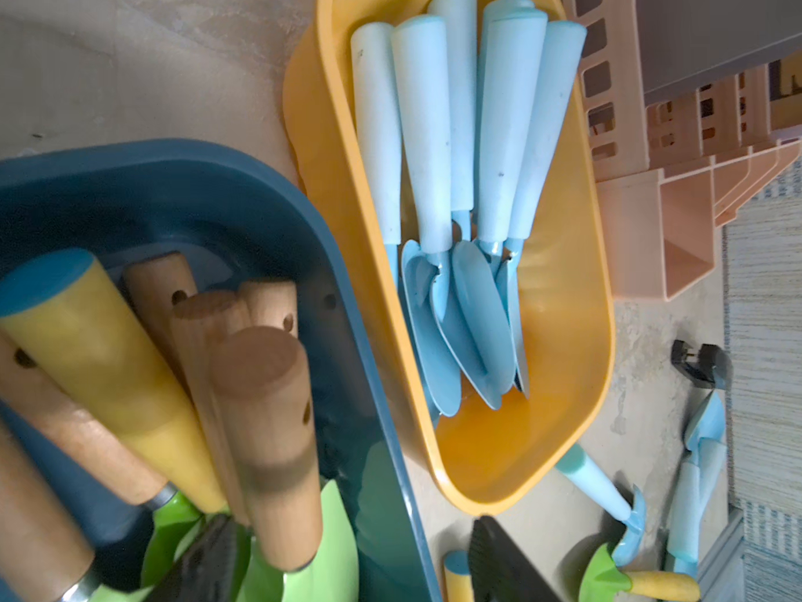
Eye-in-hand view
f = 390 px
How much further along its pointing direction must the tool tip go to reach the level of the pale blue plastic toy shovel at [420, 34] in meters? Format: JSON
Answer: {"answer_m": 0.142}
How much further along its pointing direction must the tool tip go to reach the level of the yellow tray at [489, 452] in meters? Format: JSON
Answer: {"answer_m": 0.102}
Which way to the pale blue plastic toy shovel at [420, 34] from the tool tip, left or right? Format: JSON
Answer: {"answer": "right"}
What left-right shift would put the TCP in line with the yellow tray in meters? Format: JSON Positive means left.
Answer: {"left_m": -0.074}
